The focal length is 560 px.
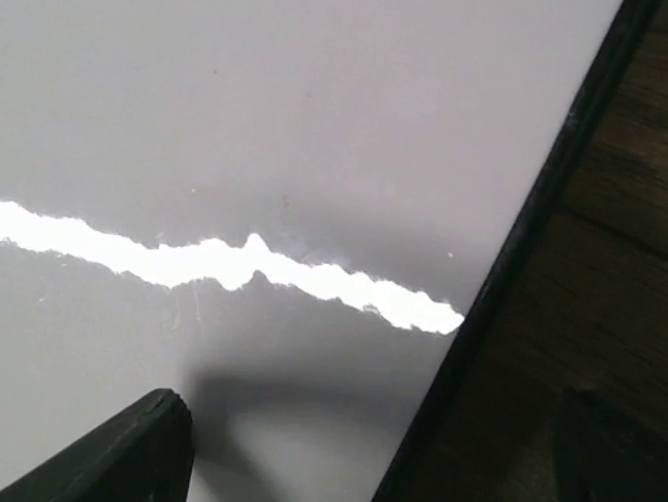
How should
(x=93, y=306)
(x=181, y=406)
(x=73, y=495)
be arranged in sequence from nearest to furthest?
(x=73, y=495), (x=181, y=406), (x=93, y=306)

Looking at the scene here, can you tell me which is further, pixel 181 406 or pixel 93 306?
pixel 93 306

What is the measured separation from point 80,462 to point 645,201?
95 mm

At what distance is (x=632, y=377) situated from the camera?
0.306ft

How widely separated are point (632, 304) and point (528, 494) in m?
0.039

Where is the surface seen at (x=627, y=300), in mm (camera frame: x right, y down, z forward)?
(51, 9, 95)

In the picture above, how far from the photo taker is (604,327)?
3.81 inches

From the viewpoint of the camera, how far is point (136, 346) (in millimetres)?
109

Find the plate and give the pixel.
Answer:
(267, 96)

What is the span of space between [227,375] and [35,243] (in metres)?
0.053

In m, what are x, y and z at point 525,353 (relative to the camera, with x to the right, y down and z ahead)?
(0.036, 0.019, 0.104)

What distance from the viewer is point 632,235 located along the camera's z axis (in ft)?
0.313

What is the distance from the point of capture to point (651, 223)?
0.094 m

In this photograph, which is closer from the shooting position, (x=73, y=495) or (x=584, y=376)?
(x=73, y=495)

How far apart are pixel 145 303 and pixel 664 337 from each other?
0.093 m

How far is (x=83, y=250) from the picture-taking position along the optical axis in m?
0.115

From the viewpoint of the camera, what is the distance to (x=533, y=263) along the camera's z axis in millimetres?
105

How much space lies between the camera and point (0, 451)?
125mm
